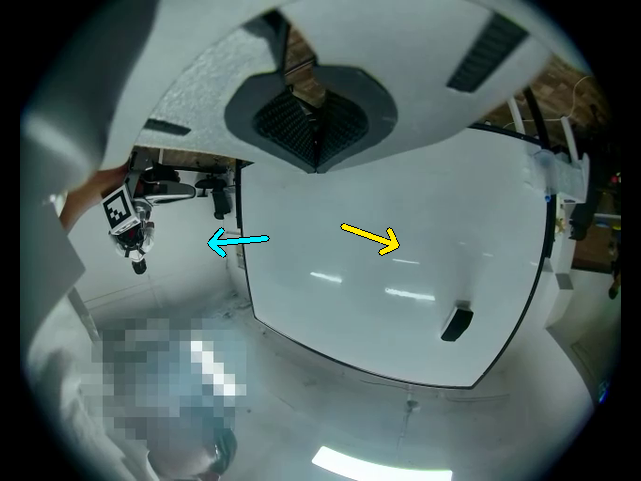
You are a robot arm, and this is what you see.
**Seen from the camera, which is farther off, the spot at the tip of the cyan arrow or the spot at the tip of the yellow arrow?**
the spot at the tip of the cyan arrow

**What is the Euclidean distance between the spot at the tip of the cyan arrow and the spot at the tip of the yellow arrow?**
370.0 centimetres

